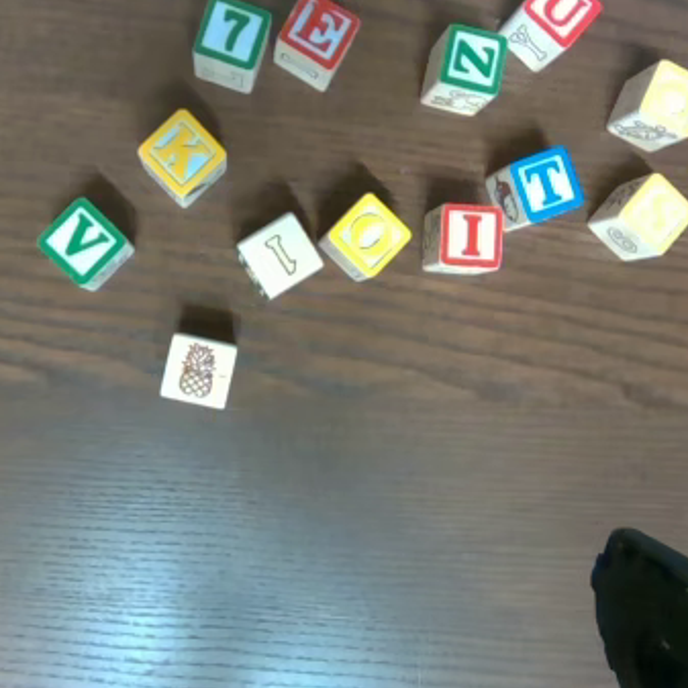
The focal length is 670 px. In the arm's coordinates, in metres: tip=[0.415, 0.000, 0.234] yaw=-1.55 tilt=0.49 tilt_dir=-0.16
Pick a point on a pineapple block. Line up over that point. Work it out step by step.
Pineapple block: pixel (199, 370)
Going straight down, the gripper lands at: (220, 413)
Gap right in the image ~ -0.011 m
Gap up in the image ~ 0.022 m
Image right, in the arm's axes = (cos(yaw), sin(yaw)) = (cos(-1.55), sin(-1.55)) = (0.021, -1.000)
Image up, in the arm's axes = (-sin(yaw), cos(yaw)) = (1.000, 0.021)
Move = gap right * image right + gap up * image up = -0.011 * (0.021, -1.000) + 0.022 * (1.000, 0.021) = (0.022, 0.011) m
Goal = tip + move = (0.415, 0.000) + (0.022, 0.011) = (0.437, 0.011) m
Distance to move = sqrt(0.022**2 + 0.011**2) = 0.025 m
Lined up to begin with (within 0.02 m)? 0.025 >= 0.02, so no
